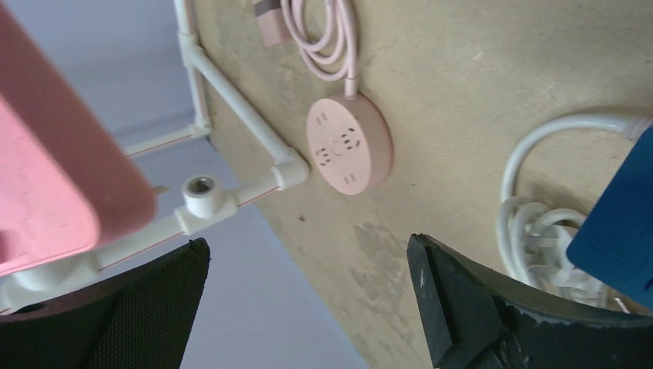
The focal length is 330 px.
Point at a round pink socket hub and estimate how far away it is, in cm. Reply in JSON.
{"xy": [349, 141], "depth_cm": 30.9}
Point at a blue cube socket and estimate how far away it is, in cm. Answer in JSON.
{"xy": [611, 247], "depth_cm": 10.4}
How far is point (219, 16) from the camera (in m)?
0.50
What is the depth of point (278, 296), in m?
0.66
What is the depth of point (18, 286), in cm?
28.2
